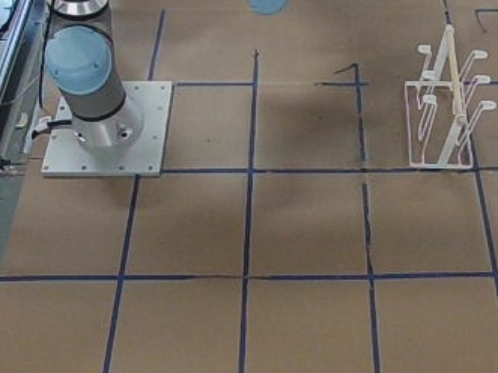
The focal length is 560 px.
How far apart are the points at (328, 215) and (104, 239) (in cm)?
45.0
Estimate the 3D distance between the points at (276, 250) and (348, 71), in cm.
48.8
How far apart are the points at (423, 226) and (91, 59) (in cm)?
71.2
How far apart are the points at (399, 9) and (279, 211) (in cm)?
65.2
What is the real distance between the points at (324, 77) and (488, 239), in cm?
52.8
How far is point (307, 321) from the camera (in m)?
1.021
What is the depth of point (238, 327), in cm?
101.4
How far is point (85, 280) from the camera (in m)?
1.059
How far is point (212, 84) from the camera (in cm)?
130.0
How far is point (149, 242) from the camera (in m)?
1.100
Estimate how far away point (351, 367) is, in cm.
97.7
